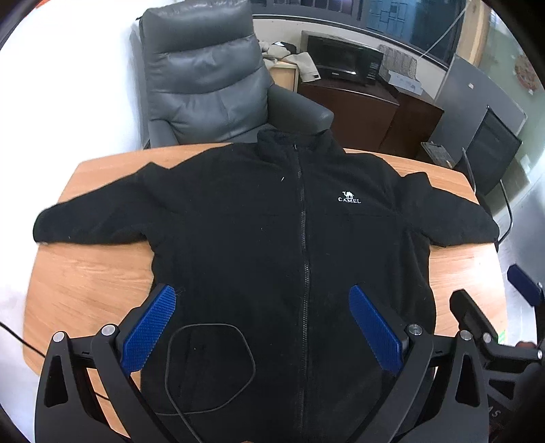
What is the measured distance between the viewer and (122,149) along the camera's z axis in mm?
795

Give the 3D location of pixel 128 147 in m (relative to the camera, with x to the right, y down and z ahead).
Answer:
(-0.673, -0.386, 0.836)

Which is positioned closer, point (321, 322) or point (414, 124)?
point (321, 322)

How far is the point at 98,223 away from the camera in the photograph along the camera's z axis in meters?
0.378

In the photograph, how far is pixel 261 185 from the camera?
0.400 metres

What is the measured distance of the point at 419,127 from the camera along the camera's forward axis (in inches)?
46.48

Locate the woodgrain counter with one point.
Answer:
[85,289]

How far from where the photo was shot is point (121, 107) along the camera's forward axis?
27.68 inches

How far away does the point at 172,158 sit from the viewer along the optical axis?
1.589ft

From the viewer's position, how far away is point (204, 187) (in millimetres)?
401

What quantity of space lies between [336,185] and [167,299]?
37.4cm

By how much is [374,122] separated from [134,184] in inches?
56.87

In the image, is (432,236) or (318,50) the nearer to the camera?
(432,236)

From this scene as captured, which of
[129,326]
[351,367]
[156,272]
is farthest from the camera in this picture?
[156,272]

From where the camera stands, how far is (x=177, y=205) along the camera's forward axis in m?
0.382

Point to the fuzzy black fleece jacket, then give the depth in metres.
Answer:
(273,238), 0.343 metres

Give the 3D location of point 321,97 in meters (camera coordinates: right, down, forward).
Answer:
(0.358, -0.787, 1.087)

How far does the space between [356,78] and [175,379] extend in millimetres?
1632

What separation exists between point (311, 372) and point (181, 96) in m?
1.052
